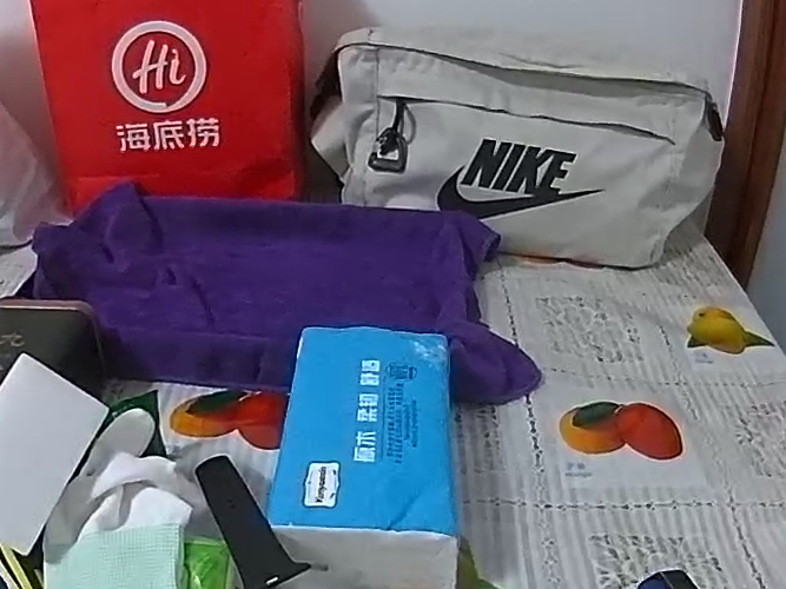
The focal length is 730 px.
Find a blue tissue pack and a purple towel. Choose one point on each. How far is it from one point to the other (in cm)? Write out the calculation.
Blue tissue pack: pixel (362, 501), depth ~ 32.6 cm
Purple towel: pixel (204, 293), depth ~ 56.6 cm
Gap across the image ~ 16.2 cm
Depth gap = 56.6 - 32.6 = 24.0 cm
Straight-line distance = sqrt(gap across the image**2 + depth gap**2) = sqrt(16.2**2 + 24.0**2) = 29.0 cm
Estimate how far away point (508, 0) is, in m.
0.652
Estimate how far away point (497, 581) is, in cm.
35.5
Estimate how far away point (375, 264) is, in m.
0.597
